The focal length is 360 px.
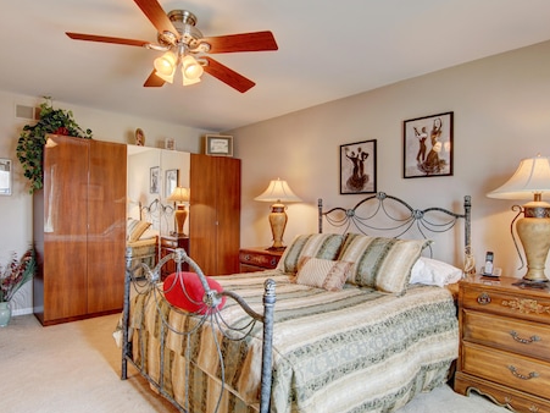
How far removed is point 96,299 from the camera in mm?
3858

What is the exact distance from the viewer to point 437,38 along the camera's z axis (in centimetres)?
246

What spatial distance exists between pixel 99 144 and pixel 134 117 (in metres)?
0.83

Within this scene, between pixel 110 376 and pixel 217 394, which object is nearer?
pixel 217 394

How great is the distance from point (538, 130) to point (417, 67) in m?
0.99

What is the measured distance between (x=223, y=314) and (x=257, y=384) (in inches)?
17.3

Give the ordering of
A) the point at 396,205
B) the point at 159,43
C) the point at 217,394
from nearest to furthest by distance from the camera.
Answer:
1. the point at 217,394
2. the point at 159,43
3. the point at 396,205

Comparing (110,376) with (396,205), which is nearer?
(110,376)

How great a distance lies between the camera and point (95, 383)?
2.39 metres

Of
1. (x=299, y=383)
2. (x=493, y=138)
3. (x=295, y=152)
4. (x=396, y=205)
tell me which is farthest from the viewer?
(x=295, y=152)

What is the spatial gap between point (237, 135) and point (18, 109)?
254 centimetres

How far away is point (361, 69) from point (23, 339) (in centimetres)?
379

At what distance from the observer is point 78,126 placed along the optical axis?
13.3 ft

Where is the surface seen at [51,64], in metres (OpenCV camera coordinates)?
(-1.82, -1.16, 2.90)

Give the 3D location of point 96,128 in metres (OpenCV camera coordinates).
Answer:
(-2.14, -0.93, 4.28)

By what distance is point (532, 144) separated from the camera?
2551 millimetres

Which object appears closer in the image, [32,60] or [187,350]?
[187,350]

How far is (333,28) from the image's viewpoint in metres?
2.32

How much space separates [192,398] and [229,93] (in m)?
2.74

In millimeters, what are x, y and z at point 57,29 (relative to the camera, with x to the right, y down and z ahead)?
(-1425, -1154, 2336)

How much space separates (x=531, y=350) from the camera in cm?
210

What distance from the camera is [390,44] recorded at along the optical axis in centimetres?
255

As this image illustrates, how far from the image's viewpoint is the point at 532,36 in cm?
243
